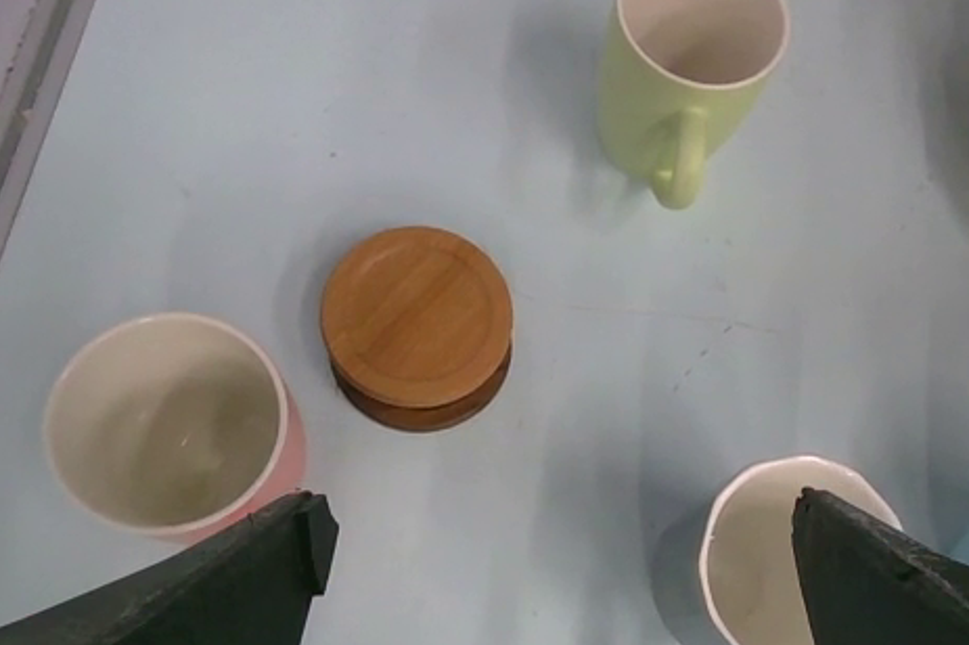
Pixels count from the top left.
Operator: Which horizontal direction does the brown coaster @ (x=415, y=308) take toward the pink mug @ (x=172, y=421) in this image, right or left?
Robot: left
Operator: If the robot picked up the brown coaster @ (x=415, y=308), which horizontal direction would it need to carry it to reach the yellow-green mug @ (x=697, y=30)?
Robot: right
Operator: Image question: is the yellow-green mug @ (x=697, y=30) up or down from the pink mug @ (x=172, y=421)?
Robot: up
